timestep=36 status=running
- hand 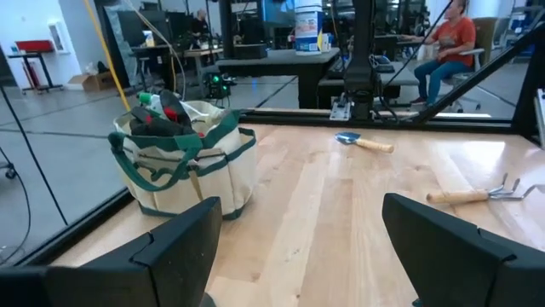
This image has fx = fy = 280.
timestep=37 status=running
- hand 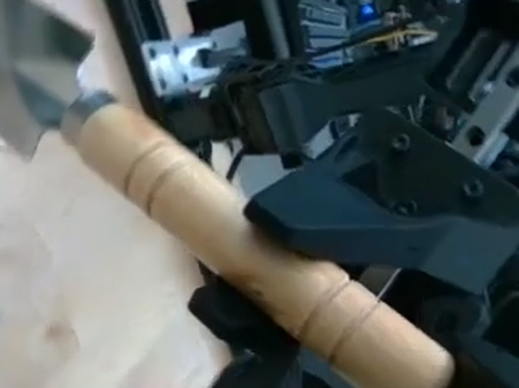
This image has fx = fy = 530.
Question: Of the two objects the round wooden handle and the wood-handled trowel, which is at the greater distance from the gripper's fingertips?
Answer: The wood-handled trowel

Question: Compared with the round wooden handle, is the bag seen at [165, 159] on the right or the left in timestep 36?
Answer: Left

